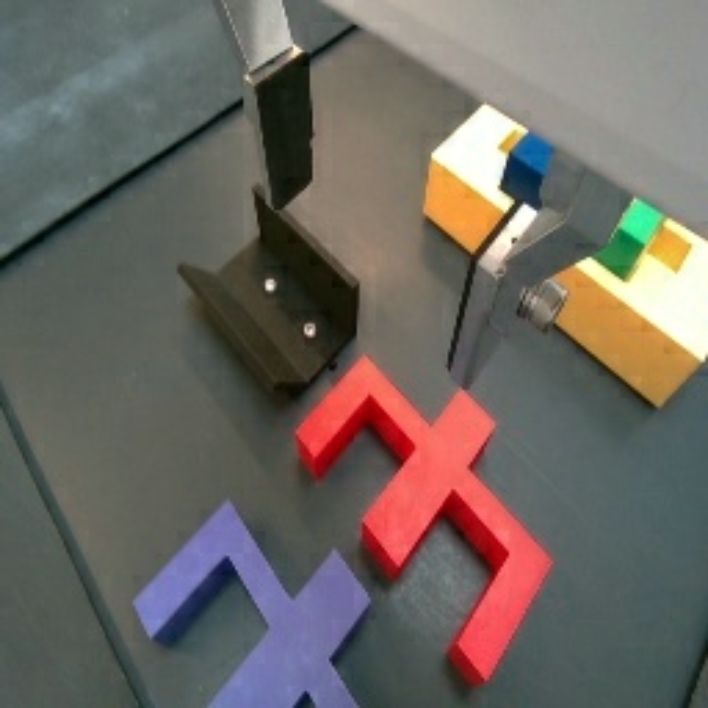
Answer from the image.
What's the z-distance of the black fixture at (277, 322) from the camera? Around 358 mm
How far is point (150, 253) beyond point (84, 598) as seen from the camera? Around 137 mm
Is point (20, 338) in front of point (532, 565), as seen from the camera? Nope
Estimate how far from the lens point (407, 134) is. Around 477 mm
